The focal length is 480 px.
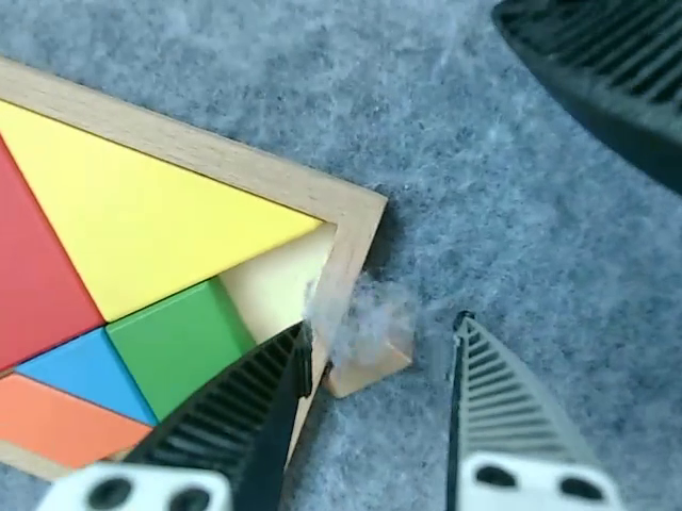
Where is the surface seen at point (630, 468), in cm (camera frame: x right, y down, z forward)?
(8.1, 5.9, 13.5)

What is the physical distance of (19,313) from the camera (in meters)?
0.137

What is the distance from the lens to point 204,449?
8.2 centimetres

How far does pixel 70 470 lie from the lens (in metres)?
0.149

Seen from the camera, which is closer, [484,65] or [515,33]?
[515,33]

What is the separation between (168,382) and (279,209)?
2.35 inches

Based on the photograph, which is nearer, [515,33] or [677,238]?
[515,33]

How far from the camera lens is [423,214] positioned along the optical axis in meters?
0.125

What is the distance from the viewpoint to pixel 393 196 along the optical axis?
0.125m

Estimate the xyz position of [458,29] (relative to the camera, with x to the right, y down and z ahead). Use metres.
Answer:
(0.028, -0.054, 0.114)

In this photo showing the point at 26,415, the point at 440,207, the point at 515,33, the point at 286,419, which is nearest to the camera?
the point at 515,33

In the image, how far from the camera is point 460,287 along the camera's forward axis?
0.422ft

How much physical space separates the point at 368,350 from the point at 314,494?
57mm

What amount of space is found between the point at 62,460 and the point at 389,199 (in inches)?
5.03

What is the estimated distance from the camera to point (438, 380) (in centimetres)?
13.6

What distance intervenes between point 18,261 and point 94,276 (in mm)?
22

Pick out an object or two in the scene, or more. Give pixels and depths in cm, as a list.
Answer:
- tray (245, 168): 12.0 cm

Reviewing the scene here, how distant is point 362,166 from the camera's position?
0.124m
